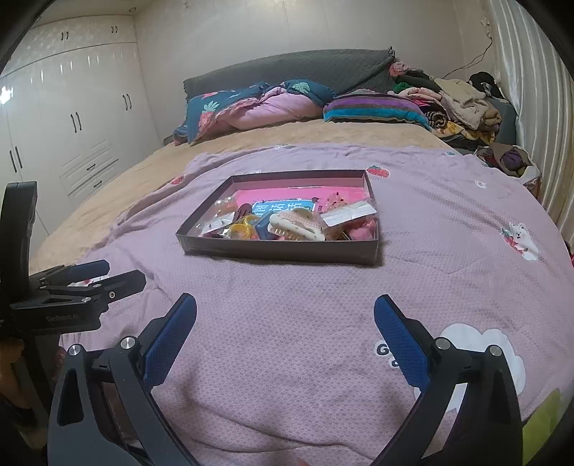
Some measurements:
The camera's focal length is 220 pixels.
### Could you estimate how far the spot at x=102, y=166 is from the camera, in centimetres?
About 166.6cm from the camera.

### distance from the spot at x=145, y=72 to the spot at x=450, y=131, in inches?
Best guess: 133.8in.

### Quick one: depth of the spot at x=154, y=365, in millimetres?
The spot at x=154, y=365 sits about 61mm away.

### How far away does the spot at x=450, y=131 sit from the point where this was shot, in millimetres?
Its depth is about 1133mm.

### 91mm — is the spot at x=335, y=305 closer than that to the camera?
no

